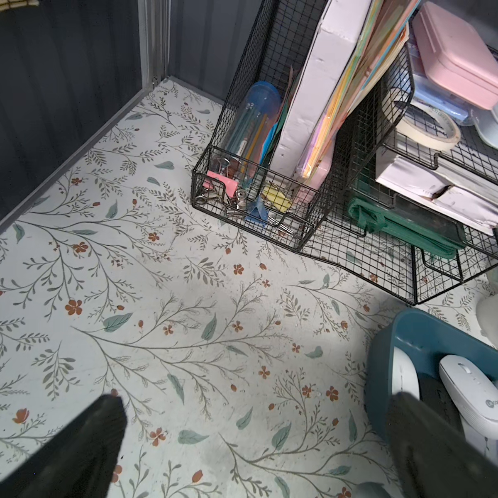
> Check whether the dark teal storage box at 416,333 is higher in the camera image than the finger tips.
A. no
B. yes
B. yes
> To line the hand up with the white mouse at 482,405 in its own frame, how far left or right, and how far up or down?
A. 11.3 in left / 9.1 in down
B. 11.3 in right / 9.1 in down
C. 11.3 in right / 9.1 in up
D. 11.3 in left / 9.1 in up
B. 11.3 in right / 9.1 in down
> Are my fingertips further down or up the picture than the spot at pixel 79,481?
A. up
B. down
A. up
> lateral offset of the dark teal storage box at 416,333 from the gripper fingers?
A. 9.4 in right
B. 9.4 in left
A. 9.4 in right
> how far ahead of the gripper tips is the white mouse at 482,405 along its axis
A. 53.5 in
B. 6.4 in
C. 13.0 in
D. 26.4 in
B. 6.4 in
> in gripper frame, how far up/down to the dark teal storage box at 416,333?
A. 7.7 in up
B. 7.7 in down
B. 7.7 in down
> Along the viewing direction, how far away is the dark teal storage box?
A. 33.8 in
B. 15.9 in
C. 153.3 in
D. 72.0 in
B. 15.9 in
